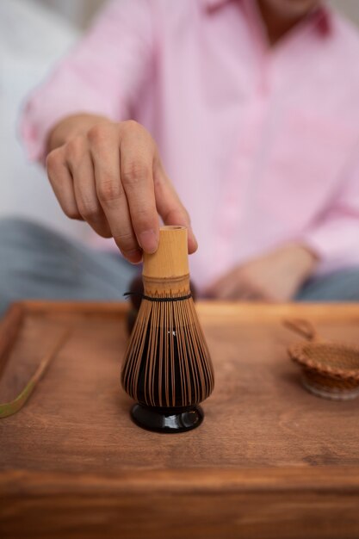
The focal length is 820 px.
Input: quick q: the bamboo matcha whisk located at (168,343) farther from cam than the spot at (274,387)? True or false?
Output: False.
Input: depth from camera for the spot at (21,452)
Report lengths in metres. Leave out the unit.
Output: 0.469
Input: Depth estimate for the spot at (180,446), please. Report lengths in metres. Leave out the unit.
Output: 0.482
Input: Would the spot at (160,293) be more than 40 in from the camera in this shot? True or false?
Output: False.
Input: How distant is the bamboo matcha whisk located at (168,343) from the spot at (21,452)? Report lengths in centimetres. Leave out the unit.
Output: 10.5
